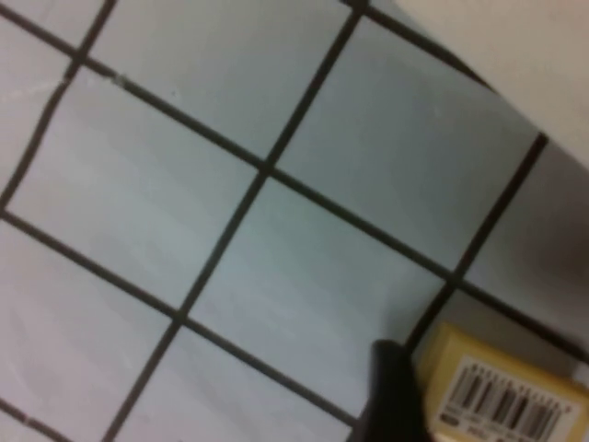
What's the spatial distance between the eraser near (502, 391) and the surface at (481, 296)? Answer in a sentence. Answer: The distance from the eraser near (502, 391) to the surface at (481, 296) is 1.0 inches.
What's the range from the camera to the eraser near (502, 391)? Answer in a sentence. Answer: The eraser near (502, 391) has a depth from the camera of 4.6 inches.
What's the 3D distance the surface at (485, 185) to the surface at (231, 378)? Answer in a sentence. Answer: The vector from the surface at (485, 185) to the surface at (231, 378) has a length of 3.2 inches.
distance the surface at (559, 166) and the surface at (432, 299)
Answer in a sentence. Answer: A string stretched from the surface at (559, 166) to the surface at (432, 299) would measure 1.7 inches.
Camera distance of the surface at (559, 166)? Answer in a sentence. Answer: The camera sees the surface at (559, 166) at a depth of 5.2 inches.
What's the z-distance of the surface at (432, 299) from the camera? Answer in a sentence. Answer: The estimated depth of the surface at (432, 299) from the camera is 5.4 inches.
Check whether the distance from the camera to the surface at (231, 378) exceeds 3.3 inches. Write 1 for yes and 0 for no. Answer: 1
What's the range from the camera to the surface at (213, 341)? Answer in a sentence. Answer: The camera's distance to the surface at (213, 341) comes out to 5.7 inches.
